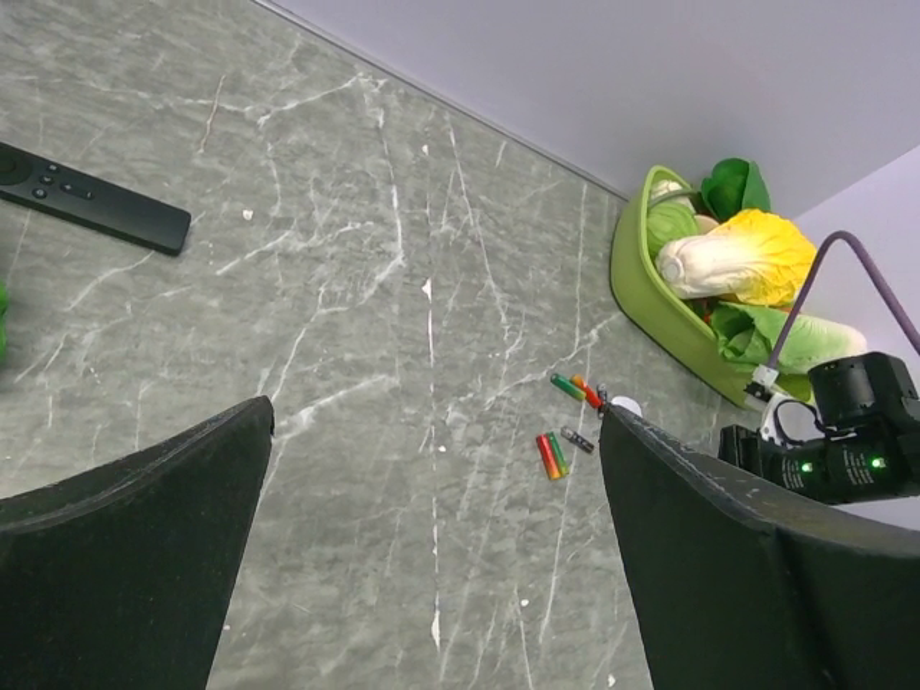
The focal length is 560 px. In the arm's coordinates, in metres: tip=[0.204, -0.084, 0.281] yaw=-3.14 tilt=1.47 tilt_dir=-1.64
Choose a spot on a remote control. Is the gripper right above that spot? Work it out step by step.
Remote control: at (36, 183)
Spot straight below the gripper: (193, 572)
Error right in the picture ~ -0.163 m
Error up in the picture ~ 0.226 m
Picture right, in the arm's axes = (cos(yaw), sin(yaw)) = (cos(-3.14), sin(-3.14)) = (-1.000, -0.002)
Picture up, in the arm's axes = (-sin(yaw), cos(yaw)) = (0.002, -1.000)
Move = error right * picture right + error up * picture up = -0.163 * (-1.000, -0.002) + 0.226 * (0.002, -1.000) = (0.163, -0.226) m
Goal = tip + move = (0.204, -0.084) + (0.163, -0.226) = (0.367, -0.310) m
Distance to move = sqrt(0.163**2 + (-0.226)**2) = 0.279 m
Lined up (within 0.02 m)? 0.279 >= 0.02, so no
